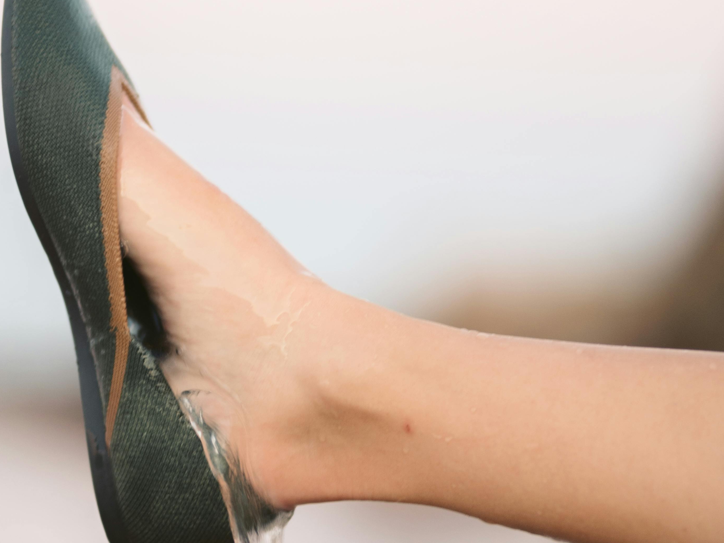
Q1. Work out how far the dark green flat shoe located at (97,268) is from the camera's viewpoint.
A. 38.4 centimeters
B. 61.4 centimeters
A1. B. 61.4 centimeters

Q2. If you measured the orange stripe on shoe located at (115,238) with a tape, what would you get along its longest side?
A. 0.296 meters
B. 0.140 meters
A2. B. 0.140 meters

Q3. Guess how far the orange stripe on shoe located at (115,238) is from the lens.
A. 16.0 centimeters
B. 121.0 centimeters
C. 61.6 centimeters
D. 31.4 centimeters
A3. C. 61.6 centimeters

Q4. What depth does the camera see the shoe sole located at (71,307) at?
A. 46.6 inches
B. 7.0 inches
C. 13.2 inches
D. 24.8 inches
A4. D. 24.8 inches

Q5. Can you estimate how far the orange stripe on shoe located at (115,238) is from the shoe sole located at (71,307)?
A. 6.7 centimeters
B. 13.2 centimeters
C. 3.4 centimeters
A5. C. 3.4 centimeters

